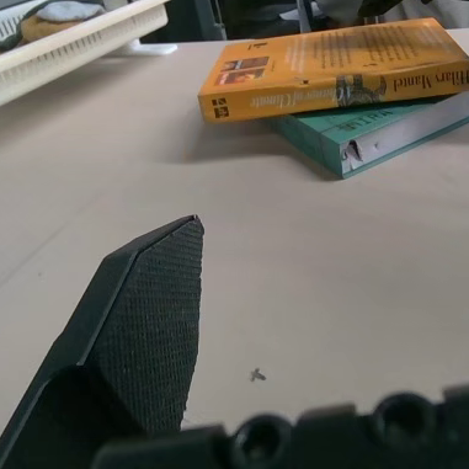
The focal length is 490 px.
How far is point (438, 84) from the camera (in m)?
0.40
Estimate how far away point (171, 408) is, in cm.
7.7
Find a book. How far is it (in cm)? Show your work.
Pixel: (379, 63)
Edge pixels: (203, 85), (464, 53)
Span in pixels = sqrt((464 - 203)^2 + (85 - 53)^2) = 263 px
Real span ≈ 22.5 cm
Distance from the camera = focal length * real span / span in pixels = 490 * 22.5 / 263 = 41.9 cm
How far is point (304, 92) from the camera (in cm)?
40.2
